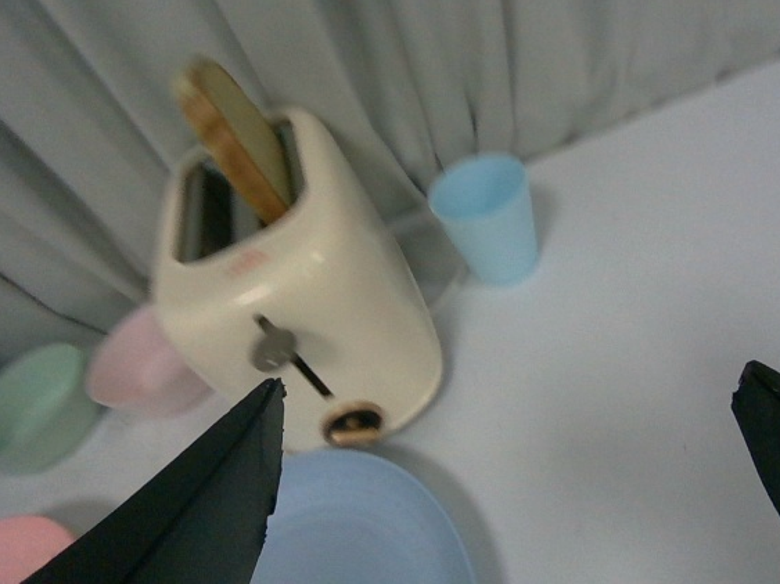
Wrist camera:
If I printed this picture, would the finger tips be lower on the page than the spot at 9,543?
No
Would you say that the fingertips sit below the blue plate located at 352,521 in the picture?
No
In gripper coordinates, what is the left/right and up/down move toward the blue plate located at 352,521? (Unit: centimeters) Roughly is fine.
Left 6 cm and down 24 cm
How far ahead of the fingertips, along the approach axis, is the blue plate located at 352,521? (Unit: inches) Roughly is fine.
5 in
